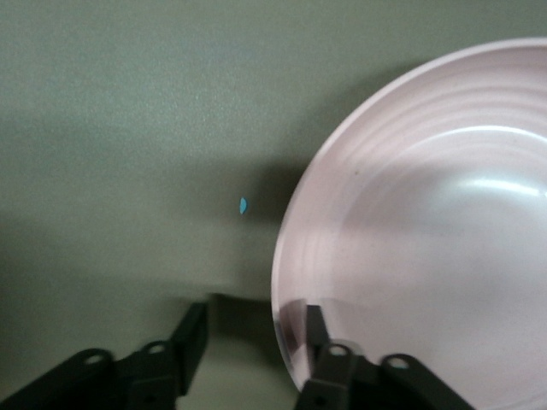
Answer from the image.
- Check whether the distance from the camera to the spot at pixel x=326, y=73 exceeds 10 cm.
- yes
- Please tell me the depth of the spot at pixel x=61, y=209 as seen from the camera.
- 16.3 cm
- I want to know how far the spot at pixel x=141, y=170 is from the camera.
- 15.9 cm
- Could you estimate how far the spot at pixel x=473, y=175 is from the camera?
- 15.6 cm
- Is the spot at pixel x=201, y=383 at less than 40 cm from the camera?
- yes
- Distance of the spot at pixel x=320, y=136 from the lens?
- 15.6 cm
- What's the z-distance of the spot at pixel x=320, y=125 from the camera?
- 15.5 cm
